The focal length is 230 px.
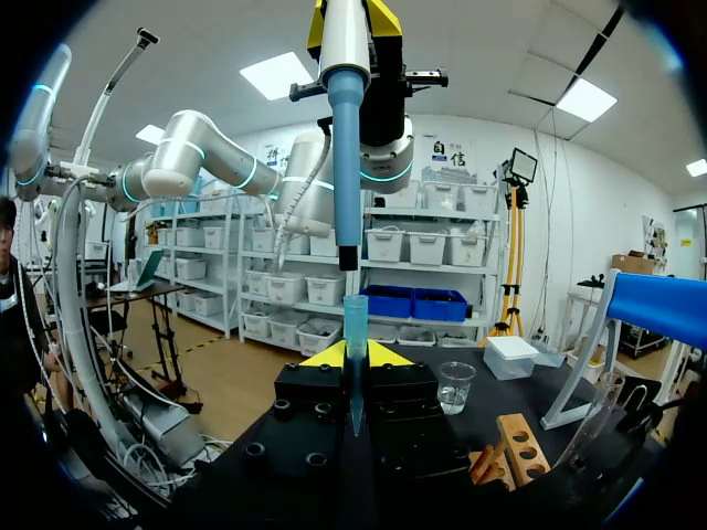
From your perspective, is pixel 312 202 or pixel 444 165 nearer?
pixel 312 202

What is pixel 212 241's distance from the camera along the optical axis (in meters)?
2.21

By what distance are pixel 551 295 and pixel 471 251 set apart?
4.609 feet

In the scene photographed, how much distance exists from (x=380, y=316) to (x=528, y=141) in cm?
256.8

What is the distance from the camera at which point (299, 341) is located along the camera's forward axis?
5.977 feet

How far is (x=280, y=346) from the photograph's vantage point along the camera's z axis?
200.2 cm

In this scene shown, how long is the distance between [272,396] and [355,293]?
1032 millimetres

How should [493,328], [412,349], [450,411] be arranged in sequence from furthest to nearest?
1. [493,328]
2. [412,349]
3. [450,411]

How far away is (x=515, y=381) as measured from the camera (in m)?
0.39

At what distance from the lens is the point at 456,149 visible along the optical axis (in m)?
2.14

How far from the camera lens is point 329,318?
2.20 meters

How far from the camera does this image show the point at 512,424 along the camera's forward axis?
17.2 centimetres

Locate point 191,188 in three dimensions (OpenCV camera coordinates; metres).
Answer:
(-0.349, -0.147, 0.381)

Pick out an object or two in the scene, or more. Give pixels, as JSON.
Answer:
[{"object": "glass test tube", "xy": [593, 422]}]

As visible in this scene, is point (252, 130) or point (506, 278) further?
point (252, 130)

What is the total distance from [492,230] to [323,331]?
1.80 metres

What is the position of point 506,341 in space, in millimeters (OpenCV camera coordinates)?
(375, 211, 476)

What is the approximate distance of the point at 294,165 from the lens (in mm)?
347
